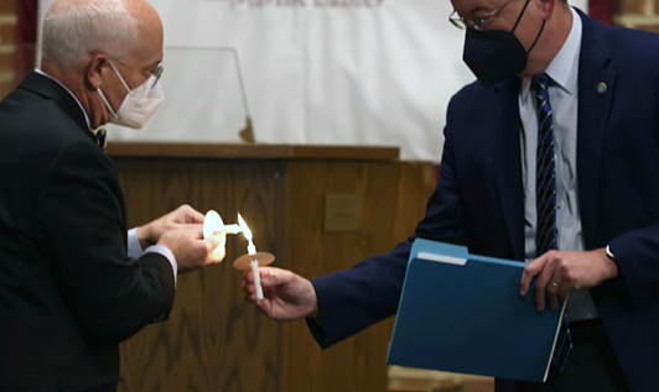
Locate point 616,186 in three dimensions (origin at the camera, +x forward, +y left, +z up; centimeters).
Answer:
(441, -48, 2)

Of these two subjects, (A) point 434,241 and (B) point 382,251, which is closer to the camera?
(A) point 434,241

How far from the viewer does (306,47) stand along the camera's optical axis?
877 centimetres

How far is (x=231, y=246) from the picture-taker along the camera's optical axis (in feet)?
22.0

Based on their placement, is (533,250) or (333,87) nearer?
(533,250)

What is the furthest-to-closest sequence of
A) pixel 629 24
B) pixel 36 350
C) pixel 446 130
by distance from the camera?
pixel 629 24 > pixel 446 130 > pixel 36 350

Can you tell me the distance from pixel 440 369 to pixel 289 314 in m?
0.34

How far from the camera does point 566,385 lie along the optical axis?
4444 mm

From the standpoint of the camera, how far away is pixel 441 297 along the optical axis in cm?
446

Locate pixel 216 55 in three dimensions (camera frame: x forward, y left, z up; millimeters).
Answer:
(8662, 373, 464)

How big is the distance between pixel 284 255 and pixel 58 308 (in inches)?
105

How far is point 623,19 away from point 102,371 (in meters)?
4.66

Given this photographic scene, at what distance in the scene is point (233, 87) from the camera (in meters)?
8.73

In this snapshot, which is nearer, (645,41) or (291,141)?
(645,41)

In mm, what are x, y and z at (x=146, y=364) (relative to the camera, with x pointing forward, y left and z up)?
(6671, 463, -427)

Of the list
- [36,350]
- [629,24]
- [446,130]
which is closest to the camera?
[36,350]

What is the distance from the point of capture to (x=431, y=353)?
15.1 feet

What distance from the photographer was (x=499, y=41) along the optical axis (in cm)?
456

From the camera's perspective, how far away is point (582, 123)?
4419mm

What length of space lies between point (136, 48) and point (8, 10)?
4896 mm

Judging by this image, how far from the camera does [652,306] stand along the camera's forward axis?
437 cm

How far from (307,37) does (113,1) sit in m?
4.50

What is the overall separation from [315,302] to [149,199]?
1.94 meters
